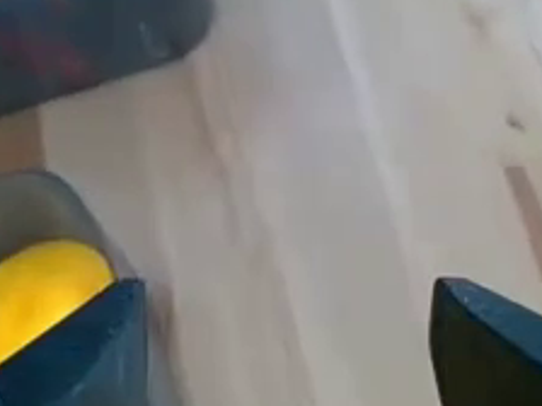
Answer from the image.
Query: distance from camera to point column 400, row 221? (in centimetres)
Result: 30.2 cm
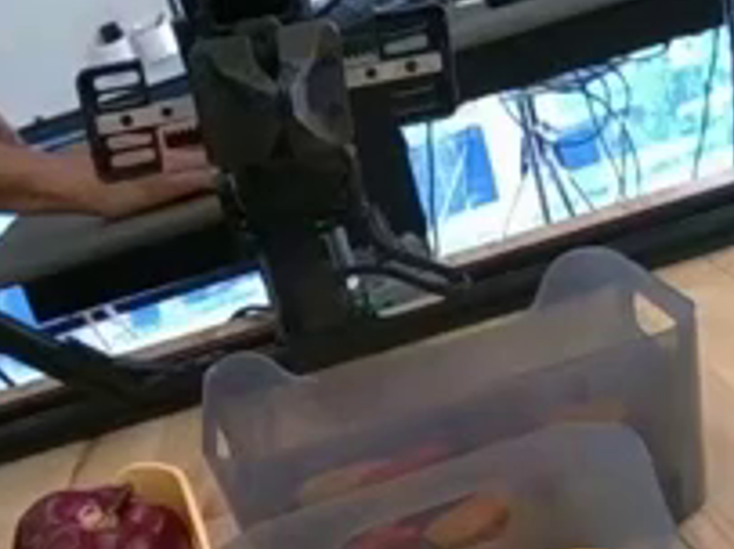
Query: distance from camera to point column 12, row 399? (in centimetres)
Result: 80.7 cm
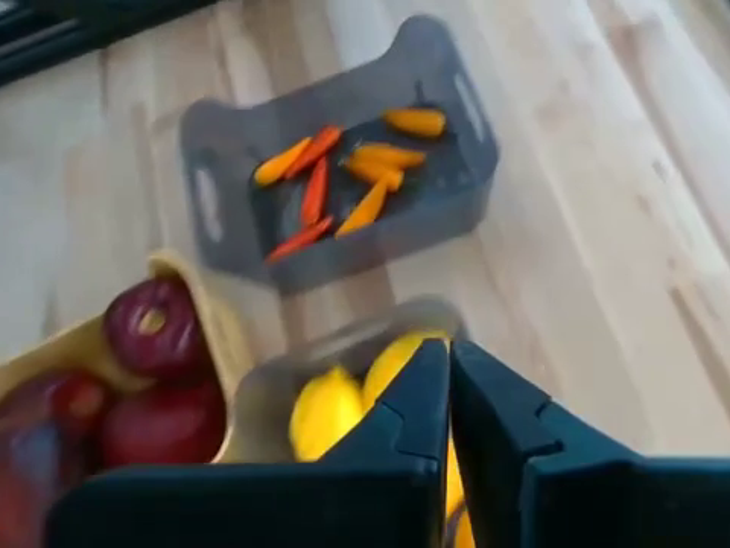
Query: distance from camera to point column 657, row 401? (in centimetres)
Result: 29.7 cm
